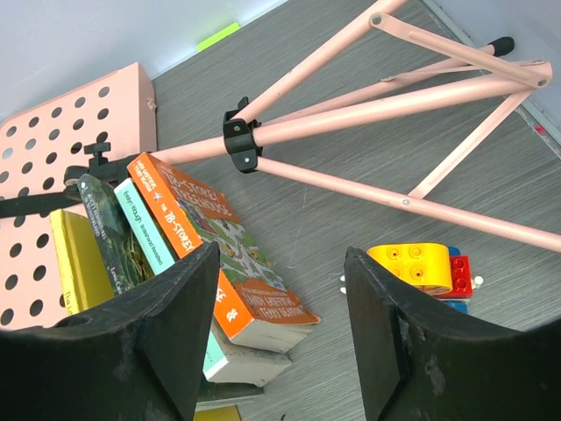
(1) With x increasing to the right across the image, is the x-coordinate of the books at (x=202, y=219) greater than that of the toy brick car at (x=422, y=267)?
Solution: No.
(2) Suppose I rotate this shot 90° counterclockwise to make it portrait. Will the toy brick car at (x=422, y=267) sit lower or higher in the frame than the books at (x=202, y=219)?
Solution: Higher.
